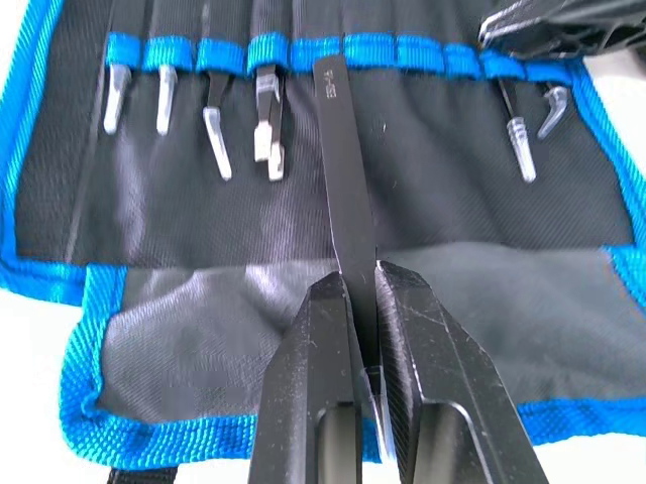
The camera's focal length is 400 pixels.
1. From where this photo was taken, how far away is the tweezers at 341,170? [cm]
The depth is 11cm.
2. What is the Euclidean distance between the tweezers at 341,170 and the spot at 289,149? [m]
Somewhere around 0.04m.
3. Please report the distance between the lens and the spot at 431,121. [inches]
6in or so.
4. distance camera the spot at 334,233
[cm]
I'd say 10cm.
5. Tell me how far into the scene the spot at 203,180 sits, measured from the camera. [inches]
It's roughly 5in from the lens.
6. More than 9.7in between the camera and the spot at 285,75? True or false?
false
